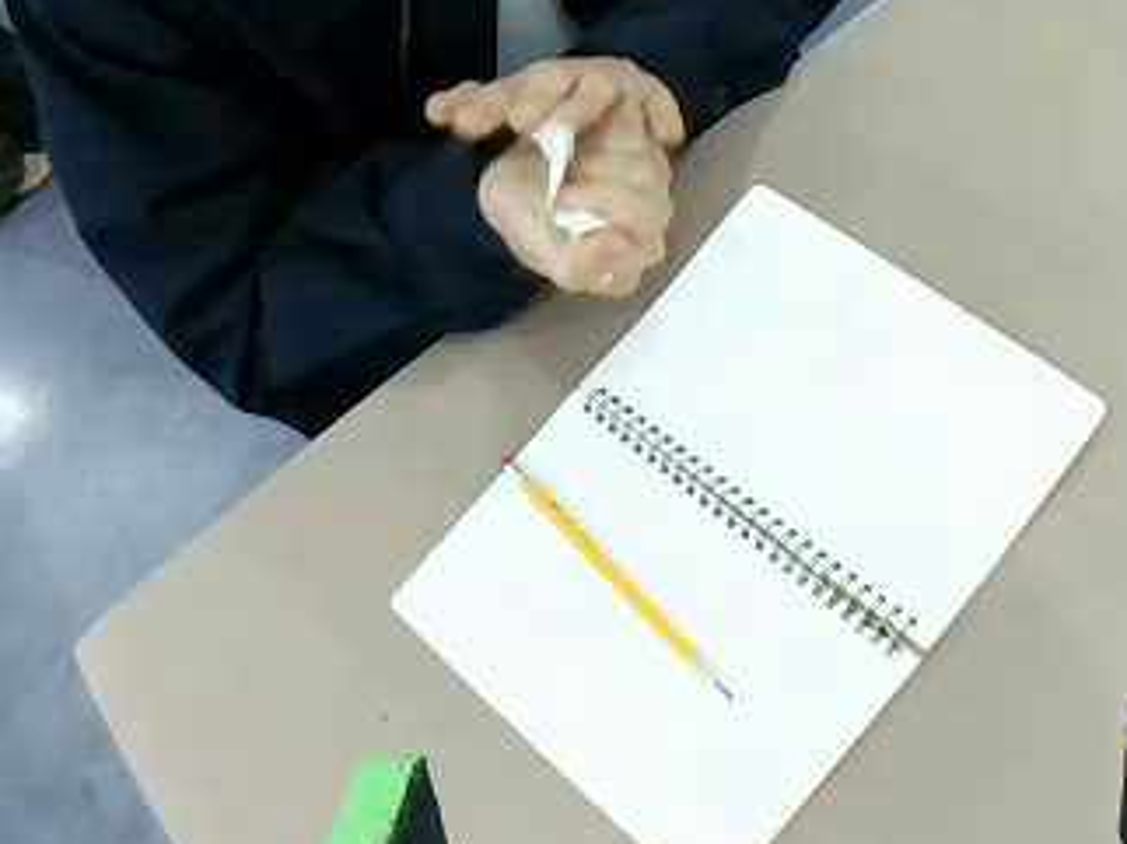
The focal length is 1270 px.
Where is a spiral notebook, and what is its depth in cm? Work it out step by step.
Location: (813, 446)
Edge pixels: (549, 757), (947, 301)
Size in pixels = √((947 − 549)² + (757 − 301)²) = 605 px
Actual size ≈ 28.2 cm
Depth = focal length × actual size / size in pixels = 1270 × 28.2 / 605 = 59.2 cm
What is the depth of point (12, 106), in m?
1.84
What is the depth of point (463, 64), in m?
0.68
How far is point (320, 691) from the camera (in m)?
0.58
